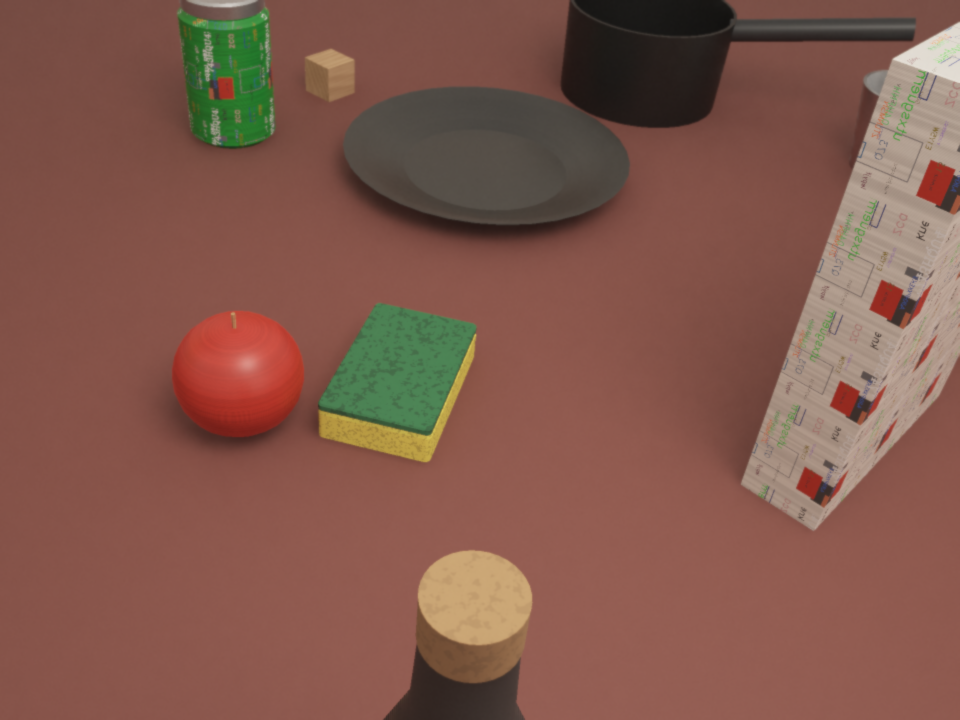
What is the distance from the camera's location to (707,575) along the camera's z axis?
56.5 centimetres

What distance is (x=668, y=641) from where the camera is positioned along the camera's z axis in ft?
1.73

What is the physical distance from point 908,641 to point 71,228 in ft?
2.17

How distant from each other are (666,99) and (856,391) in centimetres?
52.8

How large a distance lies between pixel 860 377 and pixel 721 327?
225 millimetres

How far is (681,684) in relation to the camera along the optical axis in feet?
1.67

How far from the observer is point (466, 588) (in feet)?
0.85

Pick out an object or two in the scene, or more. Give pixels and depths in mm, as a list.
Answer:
- pot (676, 65): 960 mm
- plate (486, 155): 921 mm

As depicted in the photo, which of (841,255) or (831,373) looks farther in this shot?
(831,373)

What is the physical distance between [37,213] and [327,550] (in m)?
0.42

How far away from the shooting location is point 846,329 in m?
0.52

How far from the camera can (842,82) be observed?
113.1 cm

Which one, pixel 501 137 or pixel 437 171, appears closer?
pixel 437 171

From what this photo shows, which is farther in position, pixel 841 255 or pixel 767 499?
pixel 767 499

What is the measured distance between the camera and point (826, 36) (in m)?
0.97

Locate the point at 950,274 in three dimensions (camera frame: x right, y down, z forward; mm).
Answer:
(246, -45, 518)

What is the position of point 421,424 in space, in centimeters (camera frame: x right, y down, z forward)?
(-3.5, 3.9, 59.9)

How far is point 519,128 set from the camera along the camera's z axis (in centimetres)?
96.3
